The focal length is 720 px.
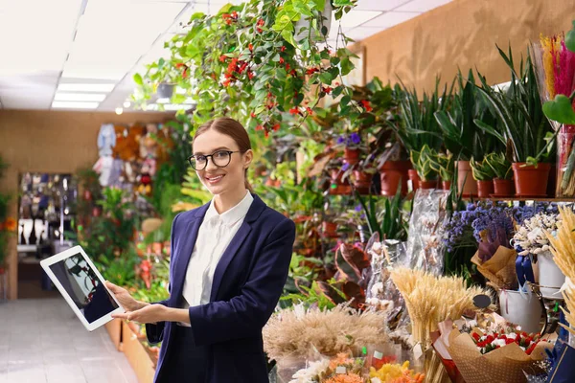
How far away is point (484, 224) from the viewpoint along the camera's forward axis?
3025 mm

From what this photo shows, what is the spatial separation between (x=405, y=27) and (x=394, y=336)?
3064 mm

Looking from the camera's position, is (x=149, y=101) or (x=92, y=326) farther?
(x=149, y=101)

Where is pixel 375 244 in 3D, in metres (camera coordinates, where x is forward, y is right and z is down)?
(3.55, 0.43, 0.26)

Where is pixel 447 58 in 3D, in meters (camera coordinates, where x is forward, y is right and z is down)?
(4.79, 1.05, -0.88)

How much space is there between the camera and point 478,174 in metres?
3.46

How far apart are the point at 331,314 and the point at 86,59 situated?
14.7 ft

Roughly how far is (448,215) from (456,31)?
171cm

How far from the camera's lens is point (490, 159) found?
3.41 m

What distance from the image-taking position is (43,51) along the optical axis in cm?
611

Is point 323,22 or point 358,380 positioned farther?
point 323,22

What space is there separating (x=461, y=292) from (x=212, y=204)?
1.05 meters

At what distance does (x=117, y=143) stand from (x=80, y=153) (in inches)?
26.3

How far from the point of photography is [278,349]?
112 inches

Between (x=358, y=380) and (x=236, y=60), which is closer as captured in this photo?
(x=358, y=380)

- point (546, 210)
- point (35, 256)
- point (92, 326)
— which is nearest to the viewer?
point (92, 326)

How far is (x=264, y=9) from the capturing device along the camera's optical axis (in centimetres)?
335

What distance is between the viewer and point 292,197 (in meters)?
5.85

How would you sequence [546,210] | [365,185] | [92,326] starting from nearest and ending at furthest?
[92,326] → [546,210] → [365,185]

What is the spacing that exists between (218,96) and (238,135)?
1.72 metres

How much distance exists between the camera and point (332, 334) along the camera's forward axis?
9.21ft

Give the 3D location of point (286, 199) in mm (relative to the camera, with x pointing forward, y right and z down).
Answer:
(5875, -12, 66)

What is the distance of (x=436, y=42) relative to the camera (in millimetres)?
4910
